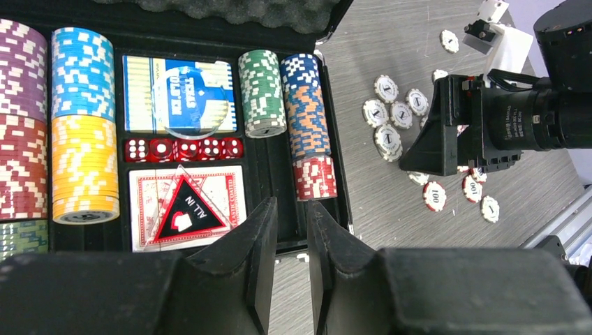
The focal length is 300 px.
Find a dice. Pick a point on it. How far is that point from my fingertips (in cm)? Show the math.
Where the fingertips would meet: at (289, 205), depth ~ 14.9 cm
Dice: at (136, 146), depth ~ 23.8 cm
Forward = object depth - fingertip depth = 23.8 - 14.9 = 8.9 cm
Right of the fingertips ~ -12.3 cm
Down from the fingertips ~ -3.6 cm
Straight-line distance = sqrt(forward**2 + right**2 + down**2) = sqrt(8.9**2 + (-12.3)**2 + (-3.6)**2) = 15.6 cm
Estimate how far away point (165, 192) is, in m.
0.241
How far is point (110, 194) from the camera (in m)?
0.214
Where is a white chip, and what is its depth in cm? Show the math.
Pixel: (385, 86)
Edge pixels: (376, 79), (395, 98)
Apparent span = sqrt((395 - 376)**2 + (98 - 79)**2) = 27 px
Actual span ~ 3.7 cm
Distance = focal length * actual span / apparent span = 300 * 3.7 / 27 = 41.1 cm
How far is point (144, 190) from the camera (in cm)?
23.6
